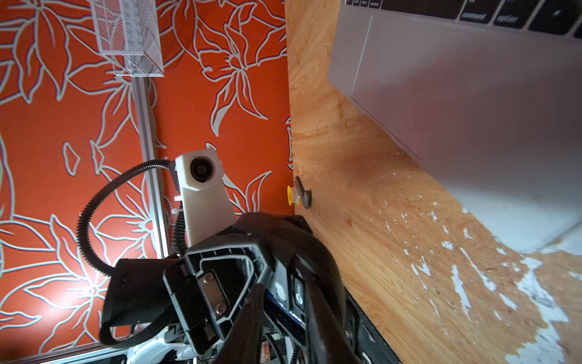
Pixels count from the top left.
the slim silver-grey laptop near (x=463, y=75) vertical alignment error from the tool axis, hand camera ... 84 mm up
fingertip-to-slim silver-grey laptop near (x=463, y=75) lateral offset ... 121 mm right
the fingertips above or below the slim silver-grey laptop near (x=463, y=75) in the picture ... below
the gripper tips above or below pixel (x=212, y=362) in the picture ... above
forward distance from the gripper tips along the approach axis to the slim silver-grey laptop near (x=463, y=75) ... 91 mm
